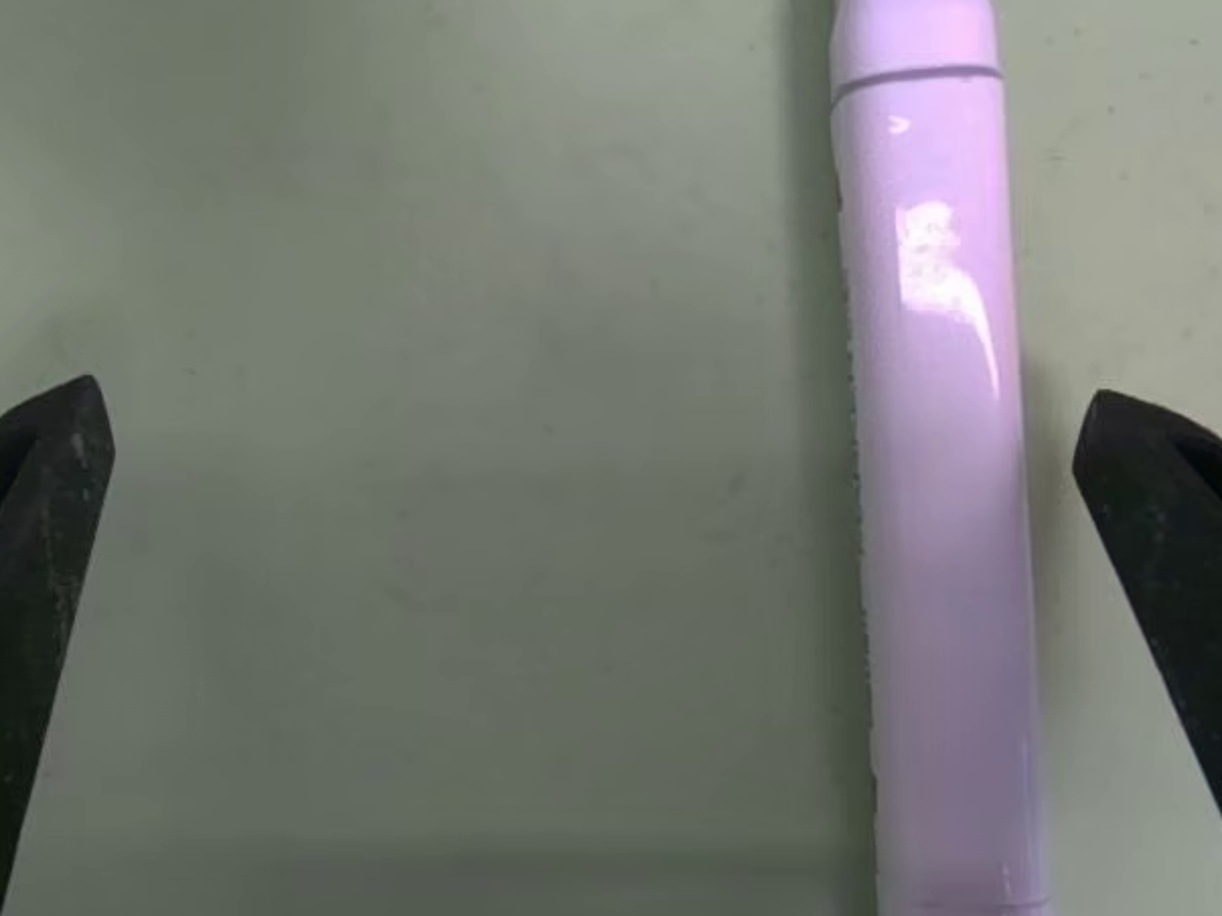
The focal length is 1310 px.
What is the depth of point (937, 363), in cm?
12.5
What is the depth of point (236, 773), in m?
0.146
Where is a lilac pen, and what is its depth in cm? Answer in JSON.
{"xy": [937, 538], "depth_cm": 12.5}
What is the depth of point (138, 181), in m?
0.149
